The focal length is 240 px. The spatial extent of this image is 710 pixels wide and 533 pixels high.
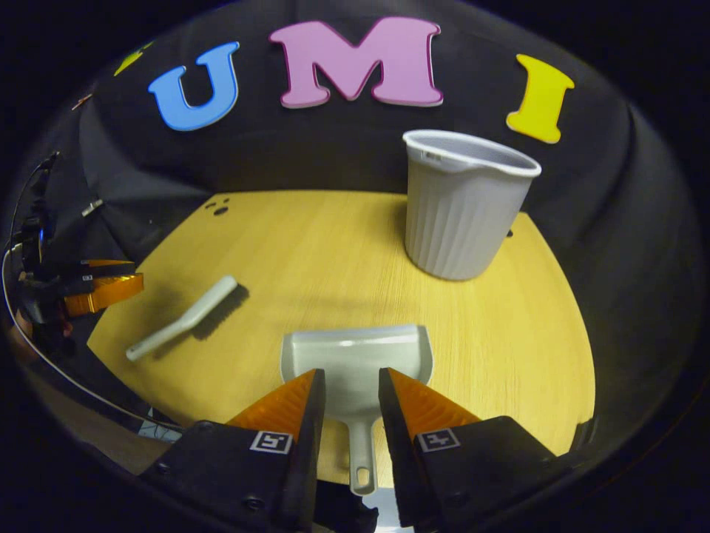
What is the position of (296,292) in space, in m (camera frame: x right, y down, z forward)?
(-0.108, 0.054, 0.421)

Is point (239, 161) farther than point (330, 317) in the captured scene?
Yes

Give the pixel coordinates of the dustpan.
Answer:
[355,359]

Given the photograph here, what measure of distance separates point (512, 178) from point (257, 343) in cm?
46.8

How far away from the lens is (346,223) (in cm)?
56.2

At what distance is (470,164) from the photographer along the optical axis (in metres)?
0.240

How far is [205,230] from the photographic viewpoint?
59.0 cm

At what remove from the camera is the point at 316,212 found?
600mm

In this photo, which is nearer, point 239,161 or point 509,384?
point 509,384

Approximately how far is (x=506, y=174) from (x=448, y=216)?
0.119 meters

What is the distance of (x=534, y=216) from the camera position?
53.7 cm

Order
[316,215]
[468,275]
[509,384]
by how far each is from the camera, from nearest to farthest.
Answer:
[509,384]
[468,275]
[316,215]

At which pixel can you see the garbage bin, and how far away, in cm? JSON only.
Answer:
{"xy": [462, 215], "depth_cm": 31.3}

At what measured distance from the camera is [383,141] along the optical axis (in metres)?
0.502

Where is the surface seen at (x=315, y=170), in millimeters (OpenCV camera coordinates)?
(-111, -312, 622)

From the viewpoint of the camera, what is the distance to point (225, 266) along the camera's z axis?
0.476m

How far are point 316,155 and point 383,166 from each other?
183 mm

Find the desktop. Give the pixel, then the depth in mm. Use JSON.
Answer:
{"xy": [318, 252], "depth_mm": 496}

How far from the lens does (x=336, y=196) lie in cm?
65.4

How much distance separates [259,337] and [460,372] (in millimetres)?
323
